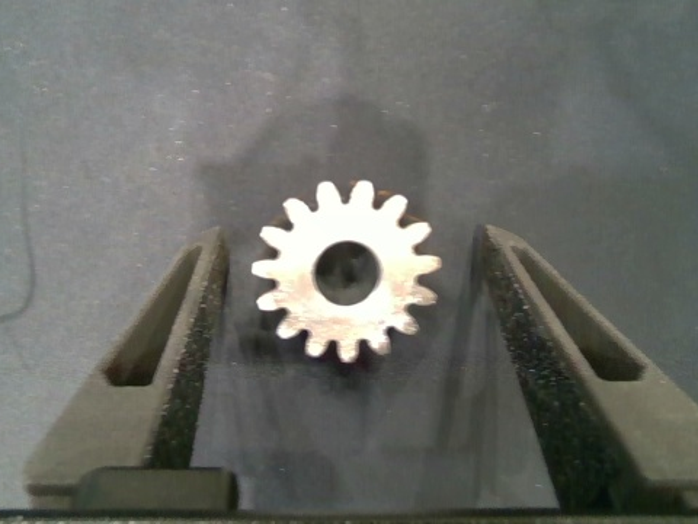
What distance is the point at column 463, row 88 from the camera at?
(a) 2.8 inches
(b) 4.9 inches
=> (b) 4.9 inches
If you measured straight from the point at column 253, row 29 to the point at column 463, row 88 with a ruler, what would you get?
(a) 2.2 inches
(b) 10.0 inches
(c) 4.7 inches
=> (a) 2.2 inches
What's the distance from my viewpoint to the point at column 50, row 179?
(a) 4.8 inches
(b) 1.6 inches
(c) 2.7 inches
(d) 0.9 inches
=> (a) 4.8 inches
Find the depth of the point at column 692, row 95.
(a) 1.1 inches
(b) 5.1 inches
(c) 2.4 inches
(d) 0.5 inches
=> (b) 5.1 inches
